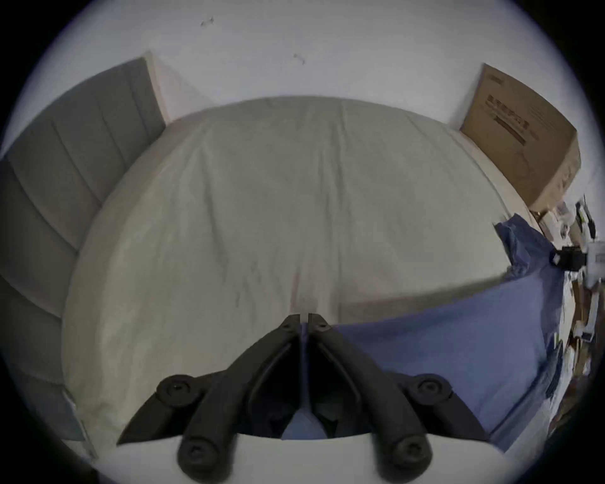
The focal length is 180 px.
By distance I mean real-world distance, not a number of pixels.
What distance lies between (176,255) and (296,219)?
162mm

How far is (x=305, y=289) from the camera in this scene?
0.570 ft

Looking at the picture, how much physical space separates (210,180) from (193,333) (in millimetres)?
233

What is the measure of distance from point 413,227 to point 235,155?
32.8 cm

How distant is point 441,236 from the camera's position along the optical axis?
210 millimetres

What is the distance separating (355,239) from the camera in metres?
0.205

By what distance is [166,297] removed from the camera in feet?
0.532

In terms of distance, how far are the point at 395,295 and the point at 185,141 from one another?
1.865ft

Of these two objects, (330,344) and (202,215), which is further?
(202,215)

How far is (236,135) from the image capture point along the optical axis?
35.2cm

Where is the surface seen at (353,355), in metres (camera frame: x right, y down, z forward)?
(0.021, 0.047, 0.064)

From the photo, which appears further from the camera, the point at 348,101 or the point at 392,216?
the point at 348,101

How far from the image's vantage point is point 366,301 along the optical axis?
167 millimetres

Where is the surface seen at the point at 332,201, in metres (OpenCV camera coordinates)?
(0.040, -0.056, 0.235)

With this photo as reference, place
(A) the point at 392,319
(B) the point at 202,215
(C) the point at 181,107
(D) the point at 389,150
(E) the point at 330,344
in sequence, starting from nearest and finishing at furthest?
(E) the point at 330,344, (A) the point at 392,319, (B) the point at 202,215, (D) the point at 389,150, (C) the point at 181,107

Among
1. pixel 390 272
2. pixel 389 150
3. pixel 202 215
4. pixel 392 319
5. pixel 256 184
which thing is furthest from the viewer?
pixel 389 150

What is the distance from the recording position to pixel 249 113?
17.45 inches

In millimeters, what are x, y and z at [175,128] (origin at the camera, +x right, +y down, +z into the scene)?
(-466, -419, 459)

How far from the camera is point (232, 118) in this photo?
429 millimetres

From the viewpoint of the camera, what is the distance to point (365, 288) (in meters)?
0.175

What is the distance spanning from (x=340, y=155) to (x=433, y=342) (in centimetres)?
31.8

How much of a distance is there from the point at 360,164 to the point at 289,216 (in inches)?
6.75
